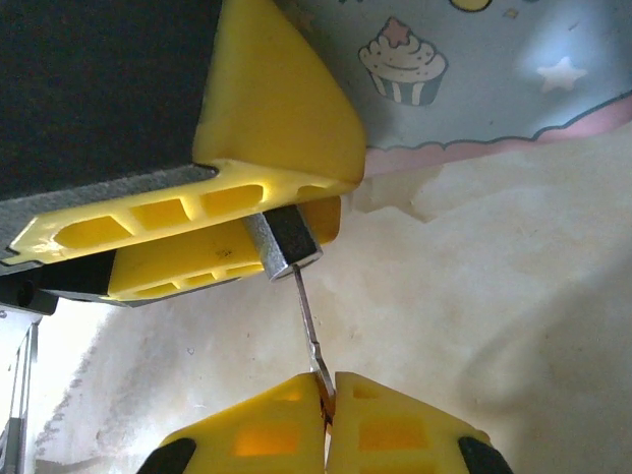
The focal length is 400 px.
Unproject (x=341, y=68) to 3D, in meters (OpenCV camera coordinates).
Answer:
(0.005, -0.033, 0.078)

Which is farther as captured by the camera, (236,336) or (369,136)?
(236,336)

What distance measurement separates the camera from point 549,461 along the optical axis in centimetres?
7.4

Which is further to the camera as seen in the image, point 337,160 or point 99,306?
point 99,306

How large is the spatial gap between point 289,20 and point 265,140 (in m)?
0.026

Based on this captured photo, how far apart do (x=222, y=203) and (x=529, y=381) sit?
0.071 m

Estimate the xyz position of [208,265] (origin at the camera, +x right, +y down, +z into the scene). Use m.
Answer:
(-0.027, 0.007, 0.100)

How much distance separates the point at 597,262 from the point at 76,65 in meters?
0.099

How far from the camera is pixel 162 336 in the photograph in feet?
0.744

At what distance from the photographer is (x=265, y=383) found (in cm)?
14.4

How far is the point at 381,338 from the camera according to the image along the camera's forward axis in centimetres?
11.4

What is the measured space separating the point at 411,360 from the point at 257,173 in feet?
0.225

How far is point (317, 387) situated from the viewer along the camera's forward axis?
0.083 meters

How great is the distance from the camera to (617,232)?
80 millimetres

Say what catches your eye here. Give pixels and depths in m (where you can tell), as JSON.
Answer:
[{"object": "thin silver key", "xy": [307, 311]}, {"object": "padlock", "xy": [288, 240], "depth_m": 0.078}]

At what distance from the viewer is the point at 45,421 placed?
1.114 ft

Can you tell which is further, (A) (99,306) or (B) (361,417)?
(A) (99,306)

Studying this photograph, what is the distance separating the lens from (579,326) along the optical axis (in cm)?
7.9
